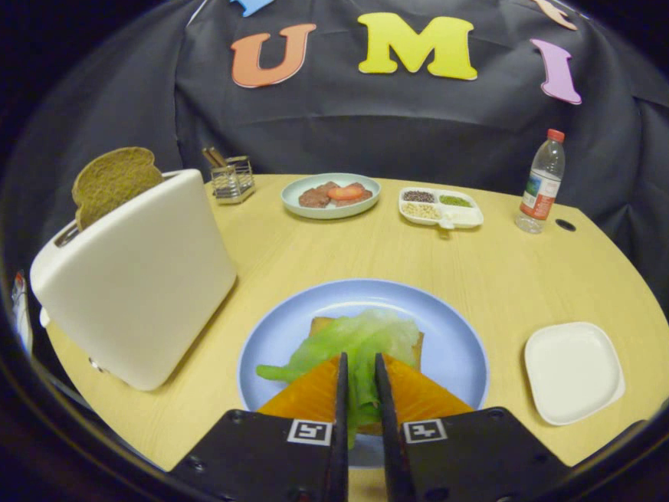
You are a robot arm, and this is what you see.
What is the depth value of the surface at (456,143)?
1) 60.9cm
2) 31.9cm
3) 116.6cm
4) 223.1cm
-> 1)
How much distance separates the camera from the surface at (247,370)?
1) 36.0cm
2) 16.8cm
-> 2)
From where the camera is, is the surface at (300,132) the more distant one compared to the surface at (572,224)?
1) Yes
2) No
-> 1)
